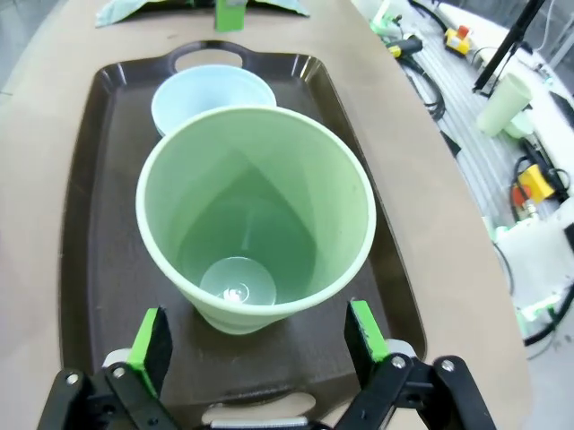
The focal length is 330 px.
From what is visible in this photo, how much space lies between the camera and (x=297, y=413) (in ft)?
0.704

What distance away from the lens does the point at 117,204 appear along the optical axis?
276mm

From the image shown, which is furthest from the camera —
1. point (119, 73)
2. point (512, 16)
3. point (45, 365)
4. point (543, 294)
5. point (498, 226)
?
point (512, 16)

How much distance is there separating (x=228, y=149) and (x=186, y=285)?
7.6 cm

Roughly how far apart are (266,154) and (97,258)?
0.189 metres

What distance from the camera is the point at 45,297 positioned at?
0.225 meters

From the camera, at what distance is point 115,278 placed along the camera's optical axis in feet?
0.806

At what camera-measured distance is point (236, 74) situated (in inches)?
11.82

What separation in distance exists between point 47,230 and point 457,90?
0.932m

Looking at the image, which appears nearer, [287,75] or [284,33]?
[287,75]

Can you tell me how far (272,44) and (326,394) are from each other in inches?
17.73

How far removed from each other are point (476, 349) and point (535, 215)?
375 millimetres

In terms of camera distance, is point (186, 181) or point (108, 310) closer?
point (186, 181)

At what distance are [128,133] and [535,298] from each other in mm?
622

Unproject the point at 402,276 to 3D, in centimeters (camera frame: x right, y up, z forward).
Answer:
(10.5, -4.7, 26.6)

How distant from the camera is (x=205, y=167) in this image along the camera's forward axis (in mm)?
152

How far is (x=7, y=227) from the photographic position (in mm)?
243

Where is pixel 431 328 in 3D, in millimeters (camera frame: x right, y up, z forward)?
(144, -102, 276)

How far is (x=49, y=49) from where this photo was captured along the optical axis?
1.220 ft

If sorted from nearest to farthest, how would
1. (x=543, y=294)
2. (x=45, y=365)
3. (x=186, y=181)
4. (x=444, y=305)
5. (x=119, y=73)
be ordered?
(x=186, y=181)
(x=45, y=365)
(x=444, y=305)
(x=119, y=73)
(x=543, y=294)

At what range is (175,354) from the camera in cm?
22.8

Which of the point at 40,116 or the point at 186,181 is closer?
the point at 186,181

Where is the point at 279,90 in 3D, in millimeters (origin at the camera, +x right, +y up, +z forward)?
(-1, 163, 380)
